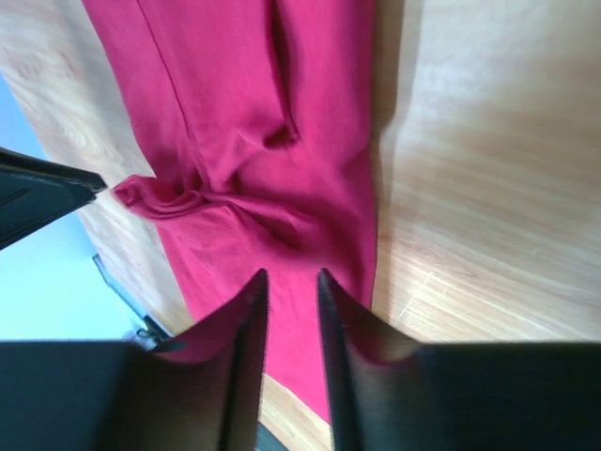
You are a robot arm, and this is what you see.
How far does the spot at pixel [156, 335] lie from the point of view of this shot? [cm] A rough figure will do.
67 centimeters.

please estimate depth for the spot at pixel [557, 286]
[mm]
121 millimeters.

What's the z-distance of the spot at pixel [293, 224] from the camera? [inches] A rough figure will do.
7 inches.

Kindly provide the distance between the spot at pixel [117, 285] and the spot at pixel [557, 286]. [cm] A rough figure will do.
81 centimeters.

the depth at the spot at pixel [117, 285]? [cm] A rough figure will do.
77 centimeters.

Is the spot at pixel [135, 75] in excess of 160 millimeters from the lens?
Yes.

